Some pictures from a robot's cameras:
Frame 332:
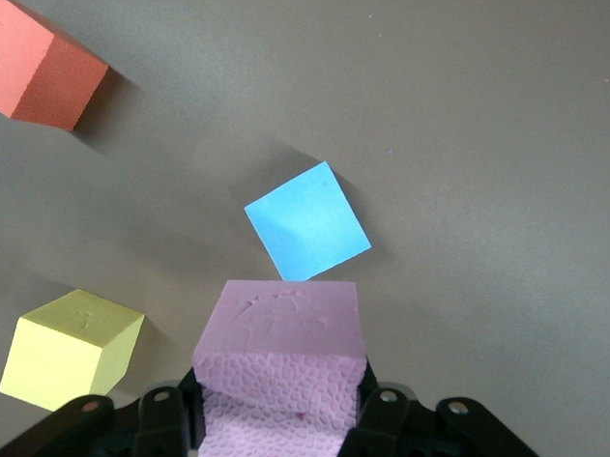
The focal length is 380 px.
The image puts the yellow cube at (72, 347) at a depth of twenty-five centimetres.
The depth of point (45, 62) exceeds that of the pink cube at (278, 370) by eleven centimetres.
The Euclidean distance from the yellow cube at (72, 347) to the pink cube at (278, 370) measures twenty centimetres.
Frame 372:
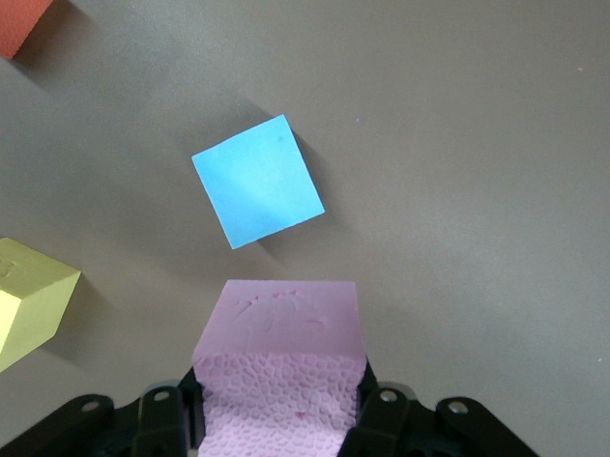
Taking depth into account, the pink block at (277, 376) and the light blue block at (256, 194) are twelve centimetres apart.
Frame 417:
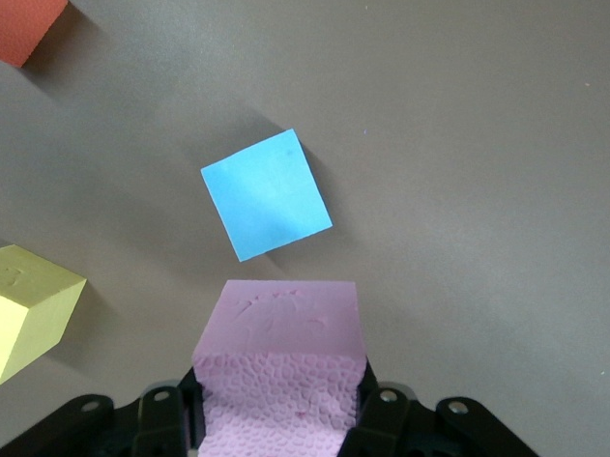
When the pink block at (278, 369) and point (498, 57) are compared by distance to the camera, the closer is the pink block at (278, 369).
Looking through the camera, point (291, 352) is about twelve centimetres away.
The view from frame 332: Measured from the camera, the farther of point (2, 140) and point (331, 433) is point (2, 140).
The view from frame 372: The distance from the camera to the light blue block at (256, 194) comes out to twenty-two centimetres.
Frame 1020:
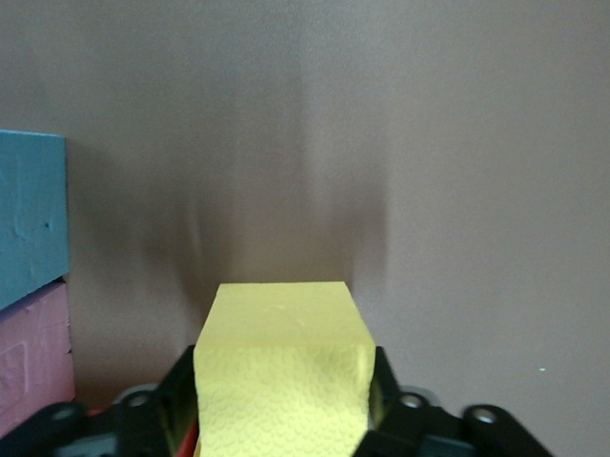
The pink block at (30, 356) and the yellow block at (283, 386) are ten centimetres apart.
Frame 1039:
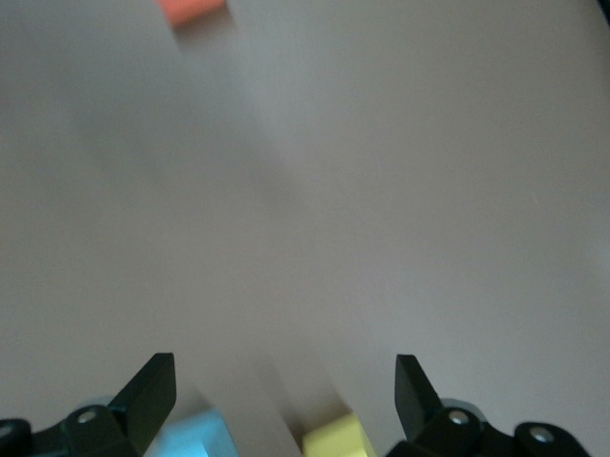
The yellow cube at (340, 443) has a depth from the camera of thirty-five centimetres.
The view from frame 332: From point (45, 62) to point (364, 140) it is twenty-one centimetres.
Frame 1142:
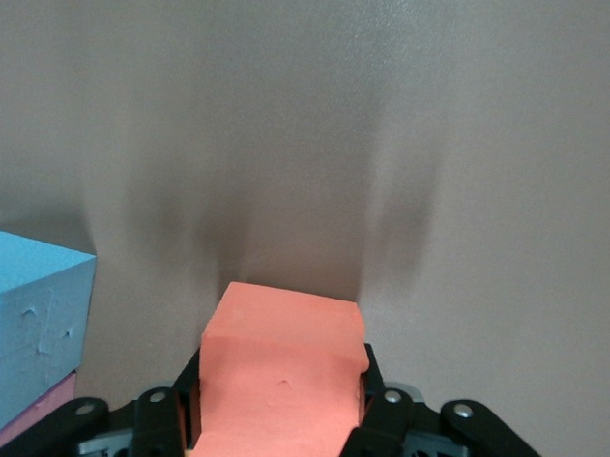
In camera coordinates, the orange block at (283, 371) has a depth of thirteen centimetres.
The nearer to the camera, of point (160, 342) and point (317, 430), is point (317, 430).
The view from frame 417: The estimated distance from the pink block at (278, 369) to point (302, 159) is thirteen centimetres.
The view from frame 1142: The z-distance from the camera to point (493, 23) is sixteen centimetres.
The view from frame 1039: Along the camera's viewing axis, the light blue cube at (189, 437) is thirty-three centimetres out.
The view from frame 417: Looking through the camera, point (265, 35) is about twenty-six centimetres away.
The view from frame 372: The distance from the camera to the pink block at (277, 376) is twelve centimetres.
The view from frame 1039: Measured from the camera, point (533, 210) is thirty-seven centimetres away.
